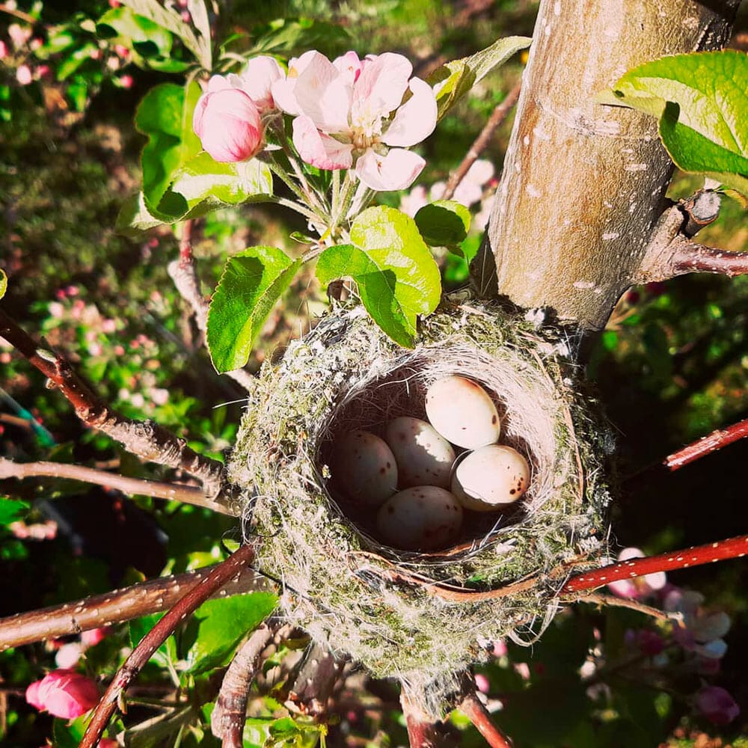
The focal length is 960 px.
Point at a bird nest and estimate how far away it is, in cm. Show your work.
Position in the image: (489, 549)
Edges: (286, 615), (567, 354)
Apparent span = √((567 - 286)² + (615 - 354)²) = 384 px
Real span ≈ 7.9 cm
Depth = focal length · real span / apparent span = 960 · 7.9 / 384 = 19.8 cm
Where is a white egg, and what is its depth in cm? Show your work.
Position in the image: (420, 518)
Edges: (376, 524), (461, 513)
Apparent span = √((461 - 376)² + (524 - 513)²) = 86 px
Real span ≈ 2.1 cm
Depth = focal length · real span / apparent span = 960 · 2.1 / 86 = 23.4 cm
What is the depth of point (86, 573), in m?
0.266
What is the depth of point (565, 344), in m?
0.196
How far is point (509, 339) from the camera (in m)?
0.204
